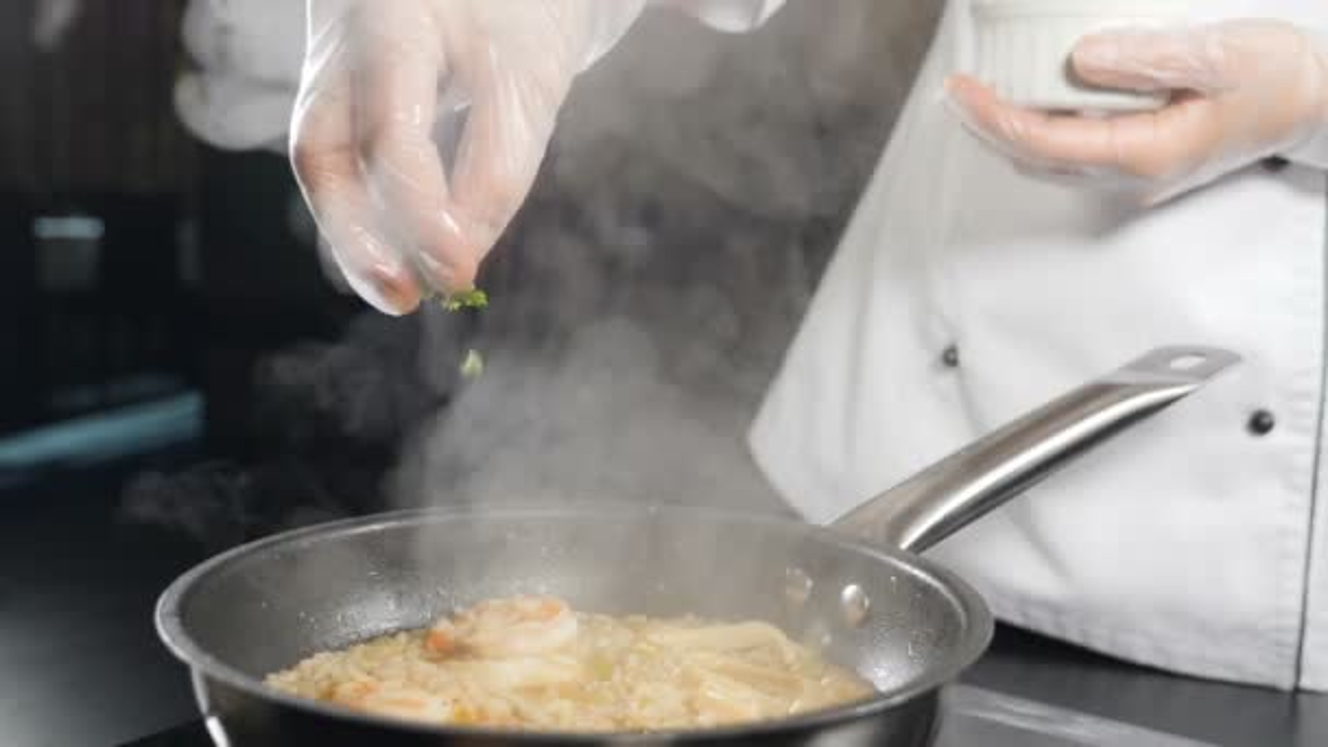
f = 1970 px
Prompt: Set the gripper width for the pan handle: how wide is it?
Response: 2.2 cm

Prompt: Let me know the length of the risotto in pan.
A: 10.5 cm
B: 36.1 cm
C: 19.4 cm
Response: C

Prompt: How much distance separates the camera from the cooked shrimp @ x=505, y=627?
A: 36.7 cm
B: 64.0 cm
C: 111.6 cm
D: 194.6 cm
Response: B

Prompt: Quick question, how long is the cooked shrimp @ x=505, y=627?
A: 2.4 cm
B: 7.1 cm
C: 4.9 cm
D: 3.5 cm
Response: C

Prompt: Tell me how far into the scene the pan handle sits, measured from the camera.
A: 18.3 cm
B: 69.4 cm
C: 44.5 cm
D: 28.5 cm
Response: B

